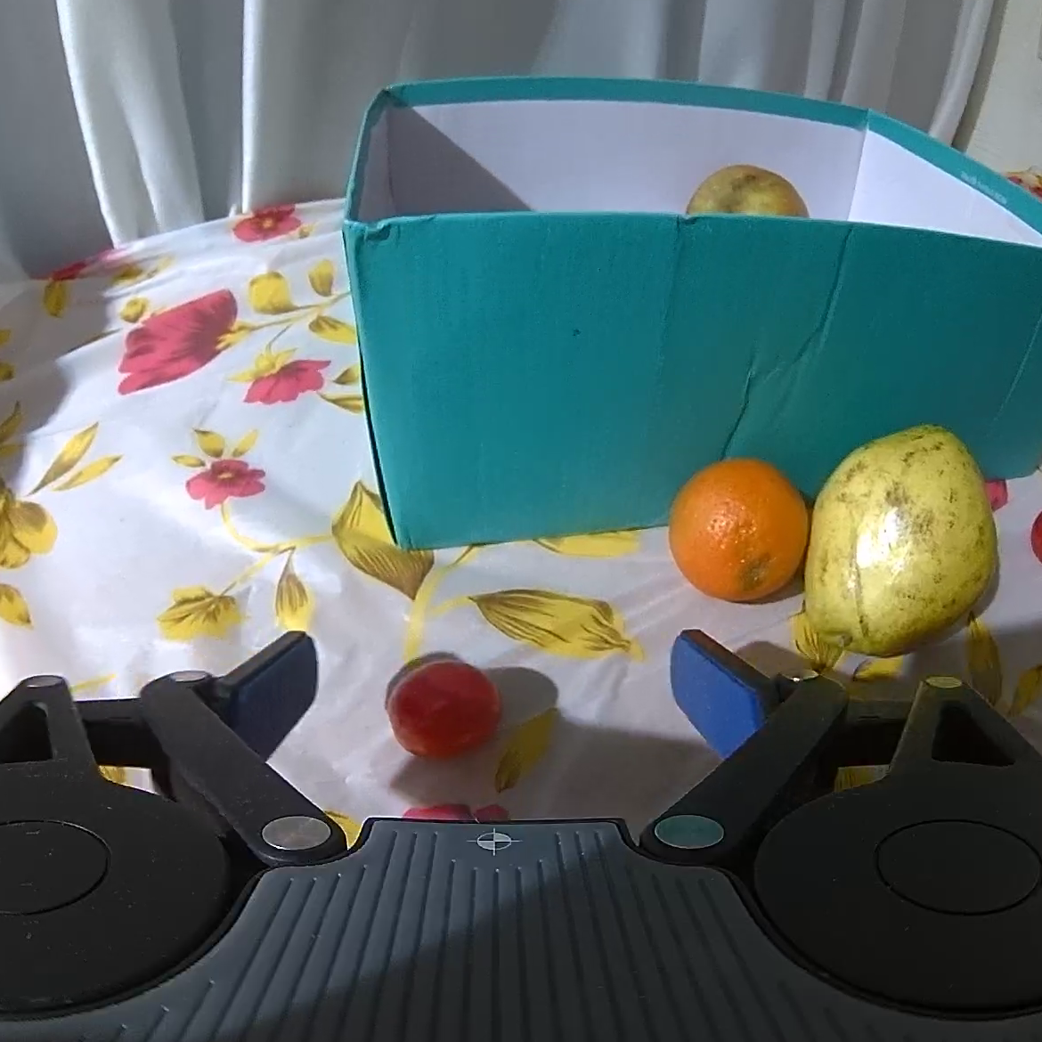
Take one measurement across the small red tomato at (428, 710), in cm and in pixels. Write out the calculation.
Real size ≈ 2.8 cm
Edge pixels: (389, 724), (497, 688)
Size in the image = sqrt((497 - 389)^2 + (724 - 688)^2) = 114 px
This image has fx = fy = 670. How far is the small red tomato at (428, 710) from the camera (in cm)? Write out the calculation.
Distance from the camera = focal length * real size / size in the image = 670 * 2.8 / 114 = 16.5 cm
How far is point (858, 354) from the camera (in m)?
0.173
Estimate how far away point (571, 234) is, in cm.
14.3
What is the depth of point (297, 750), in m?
0.161
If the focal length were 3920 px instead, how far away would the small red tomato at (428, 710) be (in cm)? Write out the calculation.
Distance from the camera = focal length * real size / size in the image = 3920 * 2.8 / 114 = 96.3 cm
